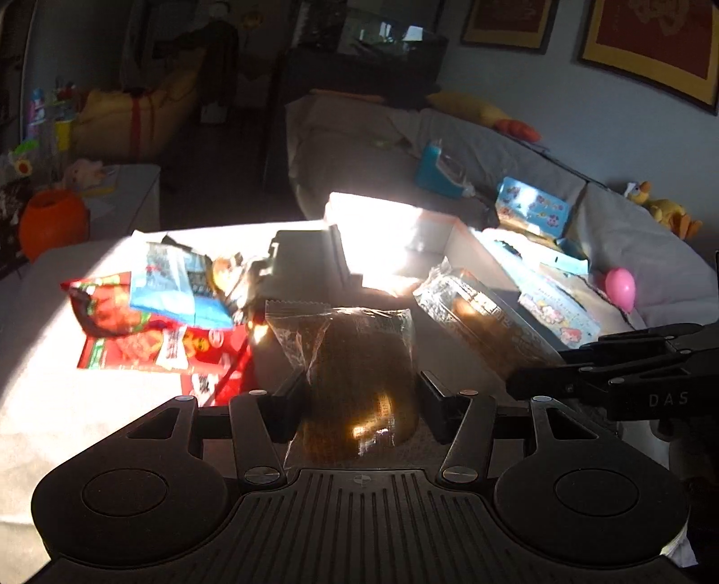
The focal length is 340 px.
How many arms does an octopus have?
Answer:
Eight arms
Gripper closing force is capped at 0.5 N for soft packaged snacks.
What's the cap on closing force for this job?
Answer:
The closing force is capped at 0.5 N.
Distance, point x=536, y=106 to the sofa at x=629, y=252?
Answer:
Between point x=536, y=106 and the sofa at x=629, y=252, the distance is 0.909 meters.
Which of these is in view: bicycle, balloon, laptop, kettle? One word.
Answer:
Balloon
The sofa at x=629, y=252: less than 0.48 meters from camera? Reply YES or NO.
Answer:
NO
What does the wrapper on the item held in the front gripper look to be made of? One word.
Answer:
Plastic
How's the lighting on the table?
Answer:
It's uneven, with harsh sunlight blowing out parts of the table while the rest of the room is dim.
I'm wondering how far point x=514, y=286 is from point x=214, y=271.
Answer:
The 3D distance between point x=214, y=271 and point x=514, y=286 comes to 0.324 meters.
